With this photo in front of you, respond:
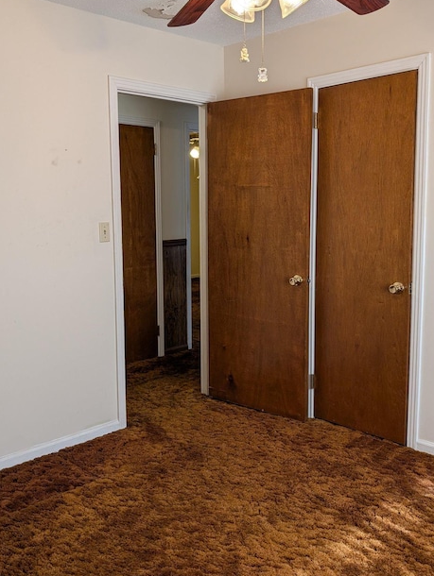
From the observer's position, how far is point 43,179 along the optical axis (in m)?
2.94

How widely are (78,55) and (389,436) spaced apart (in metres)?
2.71

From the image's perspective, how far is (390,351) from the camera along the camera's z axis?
3.17m

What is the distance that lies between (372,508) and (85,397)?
164cm

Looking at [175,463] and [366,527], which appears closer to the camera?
[366,527]

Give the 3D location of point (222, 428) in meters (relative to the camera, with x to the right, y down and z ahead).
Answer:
(0.03, 0.84, 3.44)

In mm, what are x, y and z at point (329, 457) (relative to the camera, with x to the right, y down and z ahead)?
(591, 894, 3048)

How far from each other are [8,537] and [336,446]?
1749mm

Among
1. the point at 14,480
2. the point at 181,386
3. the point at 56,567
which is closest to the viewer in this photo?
the point at 56,567

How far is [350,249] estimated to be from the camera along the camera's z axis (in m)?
3.29

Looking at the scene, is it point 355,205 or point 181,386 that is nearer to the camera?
point 355,205

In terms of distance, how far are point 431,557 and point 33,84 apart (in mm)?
2786

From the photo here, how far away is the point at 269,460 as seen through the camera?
302cm

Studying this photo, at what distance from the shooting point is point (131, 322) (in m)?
4.78

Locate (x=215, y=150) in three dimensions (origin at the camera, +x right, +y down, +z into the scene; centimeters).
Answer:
(-1, -90, 371)

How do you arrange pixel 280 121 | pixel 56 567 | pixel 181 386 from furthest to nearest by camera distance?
pixel 181 386, pixel 280 121, pixel 56 567

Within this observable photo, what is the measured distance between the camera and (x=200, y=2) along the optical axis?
2030 millimetres

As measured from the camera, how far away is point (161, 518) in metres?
2.47

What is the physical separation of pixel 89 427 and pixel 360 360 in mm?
1616

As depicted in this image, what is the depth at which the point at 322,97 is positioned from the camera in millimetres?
3327

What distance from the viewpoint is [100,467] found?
2937mm

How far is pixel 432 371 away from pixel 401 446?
459mm

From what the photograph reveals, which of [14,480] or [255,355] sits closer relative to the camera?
[14,480]
